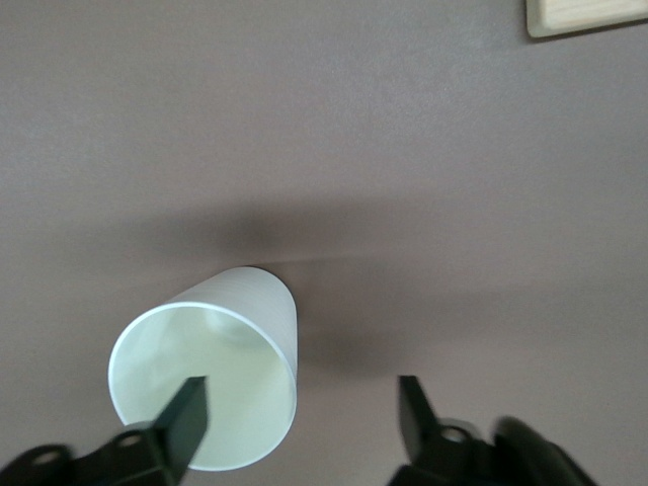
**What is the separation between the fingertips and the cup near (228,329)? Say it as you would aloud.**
Eight centimetres.

